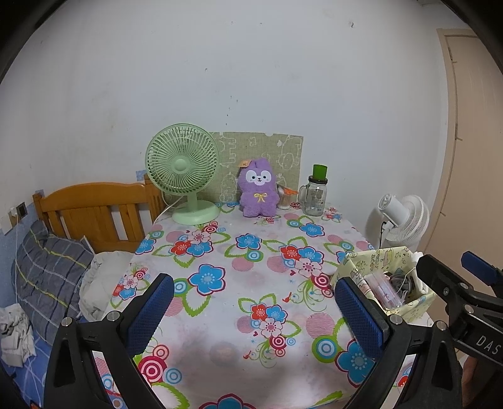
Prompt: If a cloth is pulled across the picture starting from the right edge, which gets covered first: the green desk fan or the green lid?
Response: the green lid

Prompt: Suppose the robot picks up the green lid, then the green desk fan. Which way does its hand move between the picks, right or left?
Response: left

